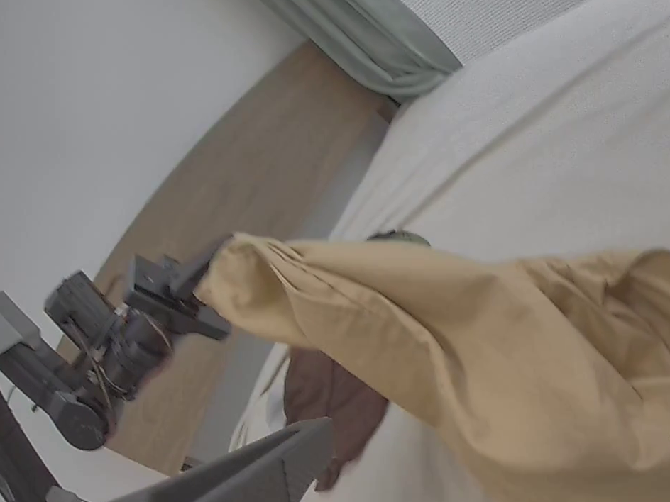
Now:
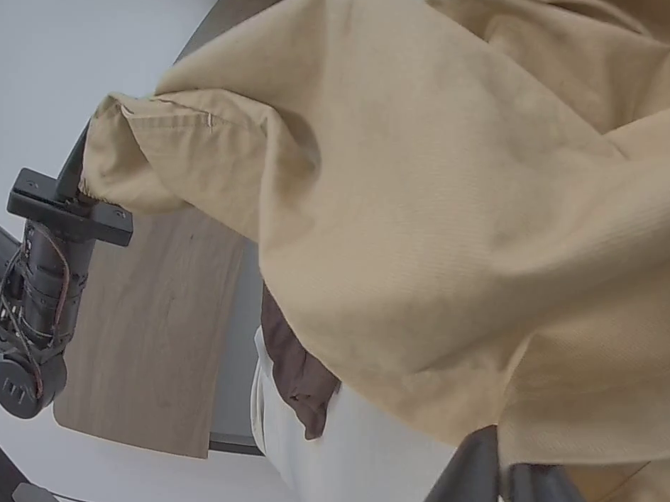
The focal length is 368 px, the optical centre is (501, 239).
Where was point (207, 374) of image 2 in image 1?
[196, 403]
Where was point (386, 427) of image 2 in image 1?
[411, 499]
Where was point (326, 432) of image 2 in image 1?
[337, 489]
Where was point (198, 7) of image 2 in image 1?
[259, 57]
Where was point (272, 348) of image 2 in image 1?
[291, 409]
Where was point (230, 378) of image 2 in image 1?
[215, 413]
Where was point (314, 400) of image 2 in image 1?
[336, 463]
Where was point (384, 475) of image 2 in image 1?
out of view
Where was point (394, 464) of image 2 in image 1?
out of view
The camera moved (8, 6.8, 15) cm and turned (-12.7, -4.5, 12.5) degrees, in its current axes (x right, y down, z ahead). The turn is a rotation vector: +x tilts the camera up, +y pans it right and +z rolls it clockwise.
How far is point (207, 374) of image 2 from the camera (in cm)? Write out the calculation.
Same point in image 1: (196, 403)
Lens distortion: too large to triangulate
Depth by eye ≈ 68.4 cm
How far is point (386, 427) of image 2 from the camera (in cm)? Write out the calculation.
Same point in image 1: (411, 499)
Lens distortion: too large to triangulate
Depth by eye ≈ 27.8 cm
